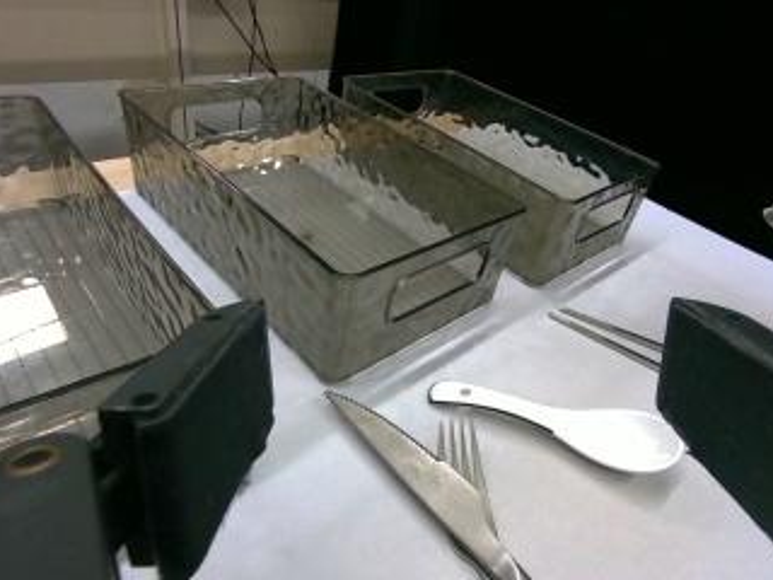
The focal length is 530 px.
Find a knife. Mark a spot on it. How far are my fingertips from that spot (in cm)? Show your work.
Where the fingertips would meet: at (469, 325), depth ≈ 11.4 cm
Knife: at (452, 499), depth ≈ 24.2 cm
Ahead = object depth - fingertip depth = 24.2 - 11.4 = 12.8 cm
Right of the fingertips ≈ 0.3 cm
Down from the fingertips ≈ 8.9 cm
Total distance = √(ahead² + right² + down²) = √(12.8² + 0.3² + 8.9²) = 15.6 cm
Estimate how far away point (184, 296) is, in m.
0.227
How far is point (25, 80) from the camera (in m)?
1.109
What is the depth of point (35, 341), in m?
0.272
